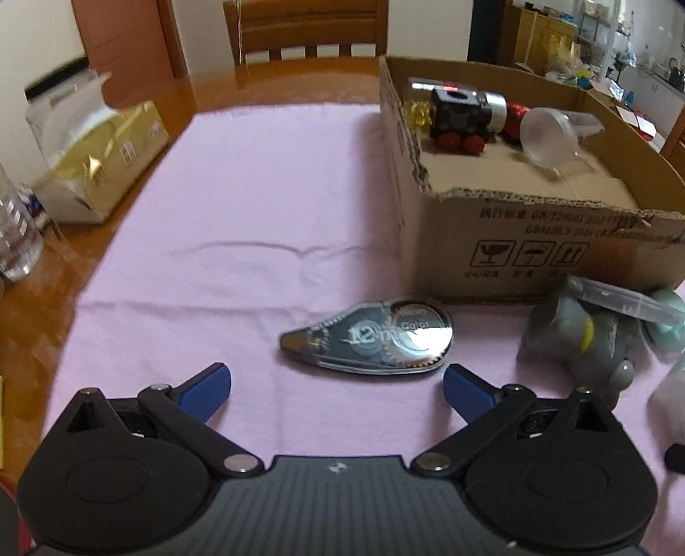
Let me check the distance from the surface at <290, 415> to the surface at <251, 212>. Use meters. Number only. 0.145
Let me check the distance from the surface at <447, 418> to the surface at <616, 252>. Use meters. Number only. 0.131
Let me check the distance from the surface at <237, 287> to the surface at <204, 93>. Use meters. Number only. 0.388
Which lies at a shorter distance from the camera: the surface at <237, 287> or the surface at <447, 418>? surface at <447, 418>
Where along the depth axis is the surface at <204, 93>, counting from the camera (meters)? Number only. 0.405
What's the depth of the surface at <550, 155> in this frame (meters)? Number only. 0.223
